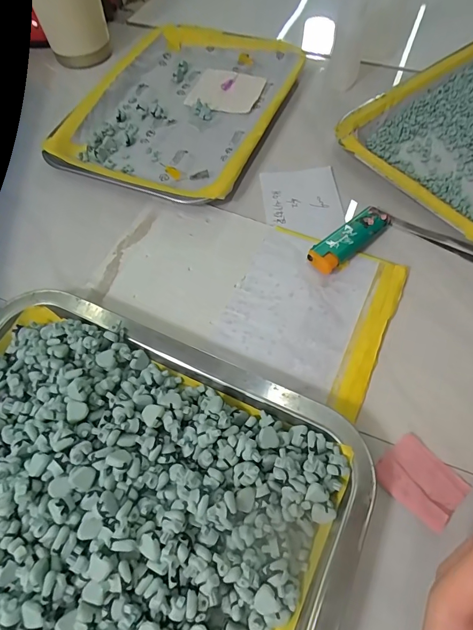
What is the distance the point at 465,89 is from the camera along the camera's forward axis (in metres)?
0.384

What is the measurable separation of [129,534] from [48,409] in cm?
8.3

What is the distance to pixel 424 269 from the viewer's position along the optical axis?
0.292 metres

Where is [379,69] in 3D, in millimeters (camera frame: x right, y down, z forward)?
(158, -272, 429)

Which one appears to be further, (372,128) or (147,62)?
(147,62)

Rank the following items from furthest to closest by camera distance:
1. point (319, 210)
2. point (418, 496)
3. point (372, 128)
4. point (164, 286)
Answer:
point (372, 128)
point (319, 210)
point (164, 286)
point (418, 496)

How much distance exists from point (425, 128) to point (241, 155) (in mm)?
181

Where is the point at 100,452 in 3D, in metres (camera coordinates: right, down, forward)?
(-0.071, 0.072, 0.202)

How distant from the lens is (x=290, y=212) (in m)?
0.328

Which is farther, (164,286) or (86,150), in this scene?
(86,150)

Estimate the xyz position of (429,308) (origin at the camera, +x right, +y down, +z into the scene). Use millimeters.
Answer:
(138, -4, 278)

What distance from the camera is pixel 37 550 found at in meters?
0.192

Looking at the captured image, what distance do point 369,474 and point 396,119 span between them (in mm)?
326

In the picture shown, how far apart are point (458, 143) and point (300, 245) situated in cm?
19.3

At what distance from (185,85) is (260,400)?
1.219 feet

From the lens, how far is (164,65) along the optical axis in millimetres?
452

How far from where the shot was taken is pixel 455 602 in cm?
14.3

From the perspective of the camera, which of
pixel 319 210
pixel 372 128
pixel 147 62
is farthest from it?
pixel 147 62

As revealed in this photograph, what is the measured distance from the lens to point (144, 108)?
0.400 metres

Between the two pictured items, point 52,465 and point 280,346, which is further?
point 280,346

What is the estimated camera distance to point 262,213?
326 millimetres

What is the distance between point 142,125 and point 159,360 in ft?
0.888

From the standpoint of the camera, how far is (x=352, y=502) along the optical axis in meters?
0.200
